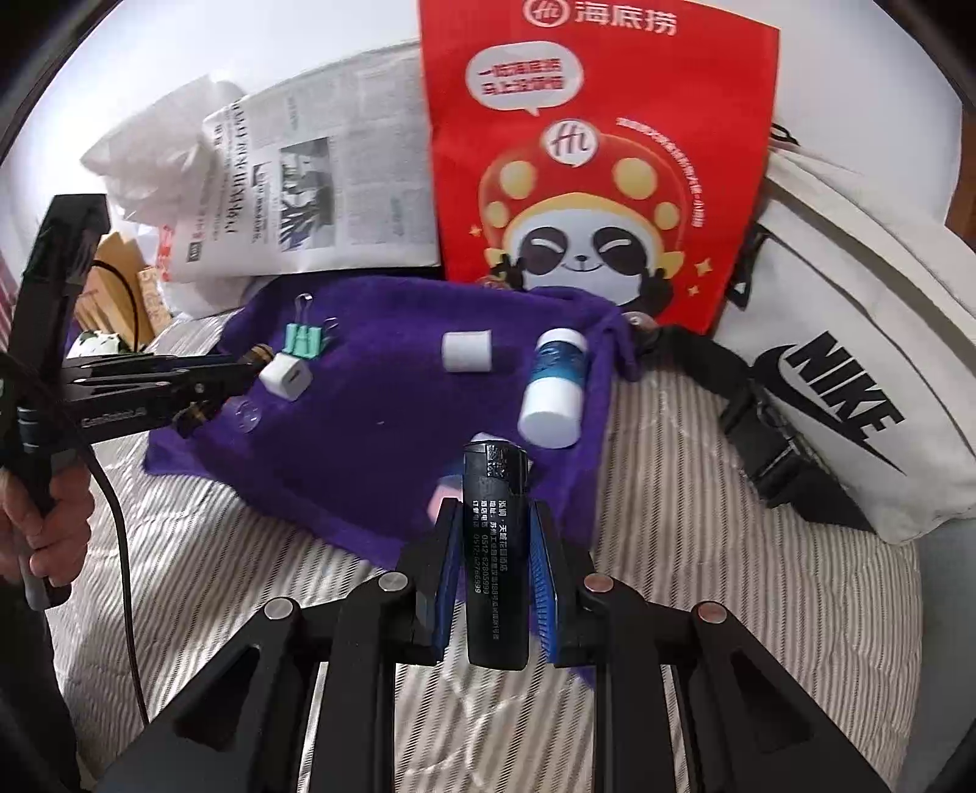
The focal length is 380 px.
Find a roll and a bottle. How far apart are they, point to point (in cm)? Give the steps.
Roll: pixel (467, 351), depth ~ 25.3 cm
Bottle: pixel (554, 391), depth ~ 21.1 cm
Difference in the image plane ~ 6.0 cm
Depth difference = 25.3 - 21.1 = 4.2 cm
Total distance = sqrt(difference in the image plane**2 + depth difference**2) = sqrt(6.0**2 + 4.2**2) = 7.3 cm
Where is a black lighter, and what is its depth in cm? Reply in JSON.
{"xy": [496, 549], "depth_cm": 10.9}
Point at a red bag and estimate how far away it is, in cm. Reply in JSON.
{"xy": [598, 153], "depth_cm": 19.1}
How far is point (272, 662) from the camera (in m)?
0.05
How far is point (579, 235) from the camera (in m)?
0.24
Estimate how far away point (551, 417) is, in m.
0.20
